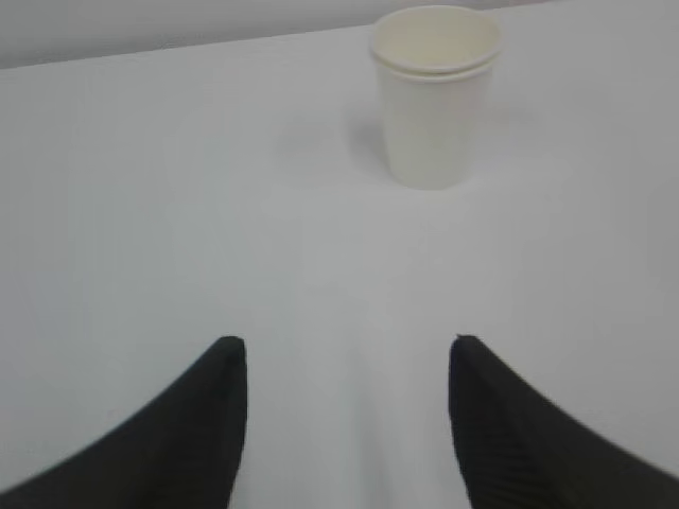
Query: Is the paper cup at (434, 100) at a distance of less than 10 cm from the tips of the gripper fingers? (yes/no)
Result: No.
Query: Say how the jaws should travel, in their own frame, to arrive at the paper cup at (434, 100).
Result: Right by 4.6 cm; up by 4.1 cm; forward by 18.2 cm.
